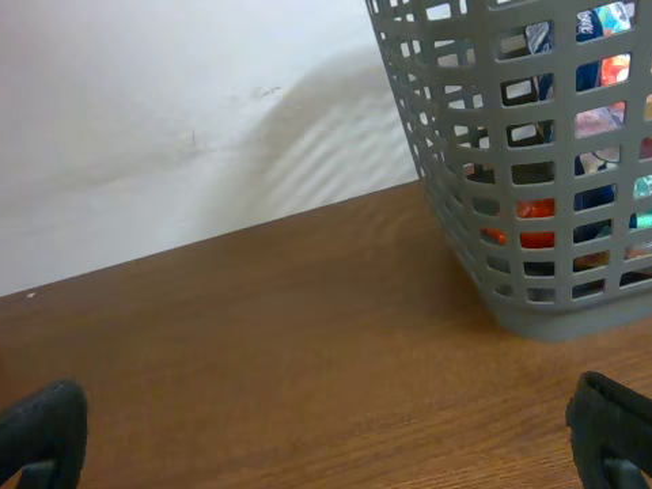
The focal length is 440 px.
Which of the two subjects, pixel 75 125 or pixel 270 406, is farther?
pixel 75 125

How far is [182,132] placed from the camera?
1.854 ft

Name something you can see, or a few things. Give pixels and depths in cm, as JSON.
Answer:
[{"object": "container", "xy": [565, 311], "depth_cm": 29.2}, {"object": "pale wall", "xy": [146, 122], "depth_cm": 55.8}]

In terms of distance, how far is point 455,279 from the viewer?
40.4cm

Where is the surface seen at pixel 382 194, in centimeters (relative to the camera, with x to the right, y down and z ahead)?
(7.8, -6.8, 60.5)

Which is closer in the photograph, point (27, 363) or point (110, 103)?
point (27, 363)

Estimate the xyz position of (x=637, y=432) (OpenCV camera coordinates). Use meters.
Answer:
(0.052, 0.031, 0.070)

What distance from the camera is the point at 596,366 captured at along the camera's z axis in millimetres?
282

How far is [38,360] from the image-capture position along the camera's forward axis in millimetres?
488

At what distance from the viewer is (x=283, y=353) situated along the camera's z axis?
38.5 cm

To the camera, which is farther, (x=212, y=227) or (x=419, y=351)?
(x=212, y=227)

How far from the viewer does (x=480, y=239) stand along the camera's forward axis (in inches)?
11.23

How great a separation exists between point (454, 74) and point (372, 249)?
283mm

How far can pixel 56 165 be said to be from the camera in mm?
576

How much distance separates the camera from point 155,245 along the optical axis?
0.63 meters

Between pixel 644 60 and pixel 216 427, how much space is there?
0.35 metres

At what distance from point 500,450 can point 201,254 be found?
45.1 centimetres

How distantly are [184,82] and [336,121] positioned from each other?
7.50 inches
